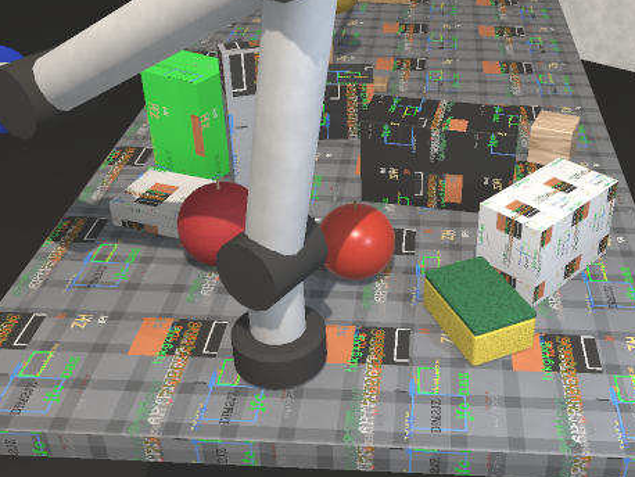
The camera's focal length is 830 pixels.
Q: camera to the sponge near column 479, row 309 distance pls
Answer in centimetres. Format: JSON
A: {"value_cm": 67.2}
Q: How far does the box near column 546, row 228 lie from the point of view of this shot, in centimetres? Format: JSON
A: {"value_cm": 68.9}
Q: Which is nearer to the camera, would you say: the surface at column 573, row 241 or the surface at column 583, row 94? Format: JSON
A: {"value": "surface at column 573, row 241"}
